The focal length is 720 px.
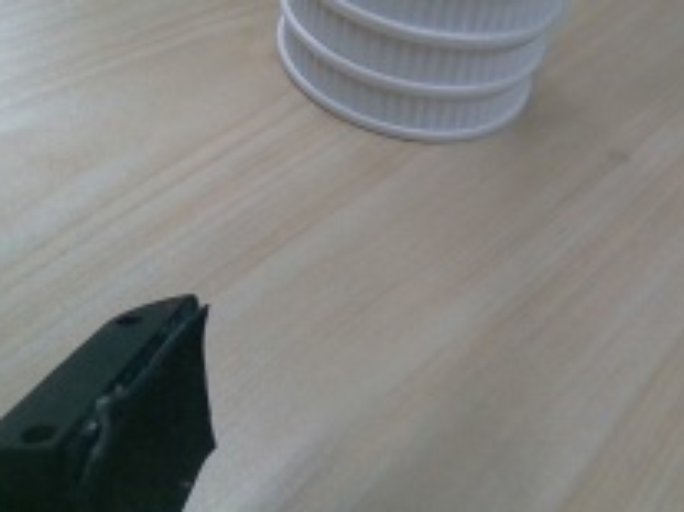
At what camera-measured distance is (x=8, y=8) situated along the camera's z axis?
0.215 meters

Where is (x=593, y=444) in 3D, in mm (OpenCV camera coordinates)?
(53, 40, 146)

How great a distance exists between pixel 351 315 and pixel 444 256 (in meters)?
0.031

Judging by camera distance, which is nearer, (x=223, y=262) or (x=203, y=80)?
(x=223, y=262)

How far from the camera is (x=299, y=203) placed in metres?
0.181

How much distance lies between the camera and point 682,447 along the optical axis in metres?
0.147

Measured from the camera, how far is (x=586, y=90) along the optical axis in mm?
230

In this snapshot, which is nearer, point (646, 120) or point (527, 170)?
point (527, 170)

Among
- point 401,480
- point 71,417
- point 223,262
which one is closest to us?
point 71,417

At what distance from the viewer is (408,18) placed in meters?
0.175

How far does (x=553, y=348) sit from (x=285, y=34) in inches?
4.57

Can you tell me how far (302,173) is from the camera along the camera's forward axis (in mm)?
187

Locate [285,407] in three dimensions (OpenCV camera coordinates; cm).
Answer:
(-1.1, 3.0, 14.3)

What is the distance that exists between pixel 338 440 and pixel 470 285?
0.052m

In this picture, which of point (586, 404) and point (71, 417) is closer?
point (71, 417)

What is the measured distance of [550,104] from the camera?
0.222 metres

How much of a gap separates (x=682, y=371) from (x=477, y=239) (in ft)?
0.191

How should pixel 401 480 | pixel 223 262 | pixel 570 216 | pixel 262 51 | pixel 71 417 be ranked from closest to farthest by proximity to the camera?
pixel 71 417 → pixel 401 480 → pixel 223 262 → pixel 570 216 → pixel 262 51

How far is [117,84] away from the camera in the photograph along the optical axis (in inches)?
7.87

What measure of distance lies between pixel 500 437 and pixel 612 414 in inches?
1.08

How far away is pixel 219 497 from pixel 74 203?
0.261ft

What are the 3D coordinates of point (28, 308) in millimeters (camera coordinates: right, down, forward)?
(-64, 11, 151)

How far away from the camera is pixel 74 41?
21.0cm
